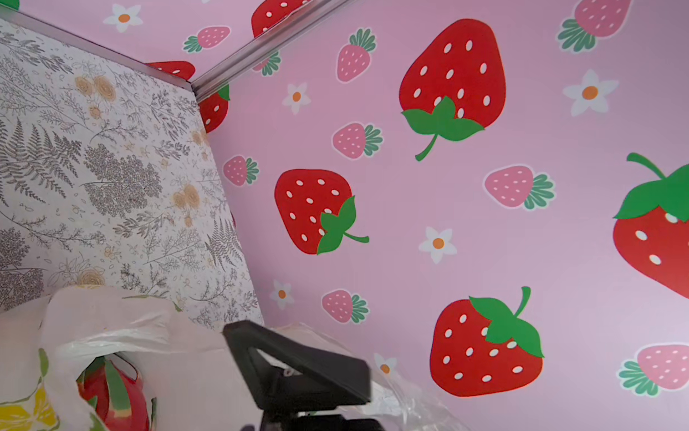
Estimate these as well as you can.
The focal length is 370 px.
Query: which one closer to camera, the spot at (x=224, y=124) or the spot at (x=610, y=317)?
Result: The spot at (x=610, y=317)
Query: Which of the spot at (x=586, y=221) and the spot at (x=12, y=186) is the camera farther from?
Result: The spot at (x=586, y=221)
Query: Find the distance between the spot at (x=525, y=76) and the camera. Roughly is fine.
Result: 27 inches
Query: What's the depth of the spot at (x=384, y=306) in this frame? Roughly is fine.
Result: 30 inches
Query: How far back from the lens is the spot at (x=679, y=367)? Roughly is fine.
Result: 26 inches
